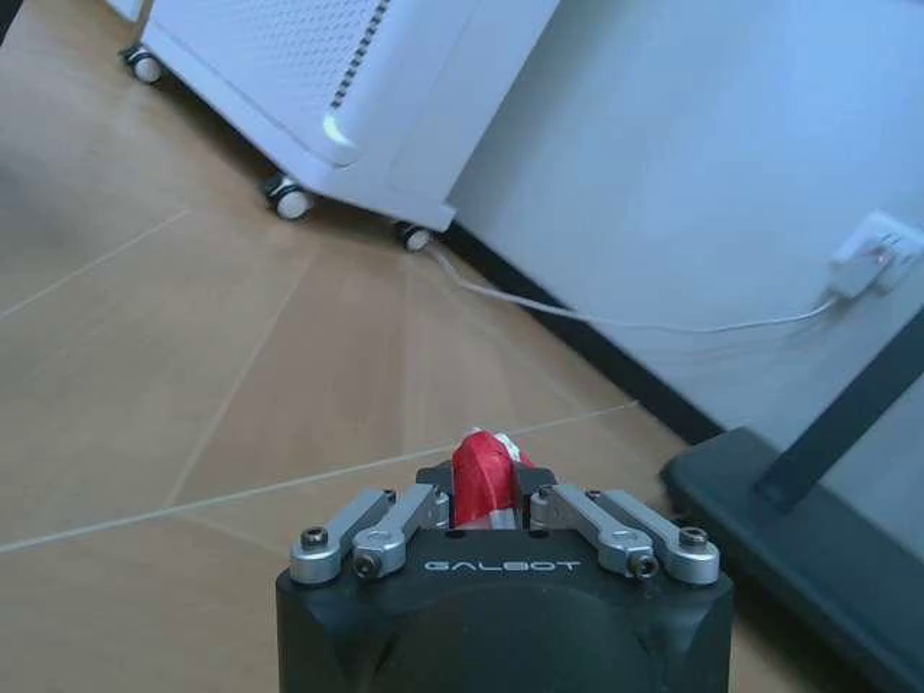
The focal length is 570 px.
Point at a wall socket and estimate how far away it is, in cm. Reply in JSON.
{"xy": [884, 237], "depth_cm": 78.1}
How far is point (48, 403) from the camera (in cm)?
31.0
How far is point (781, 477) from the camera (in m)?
0.580
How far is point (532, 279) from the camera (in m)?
1.094
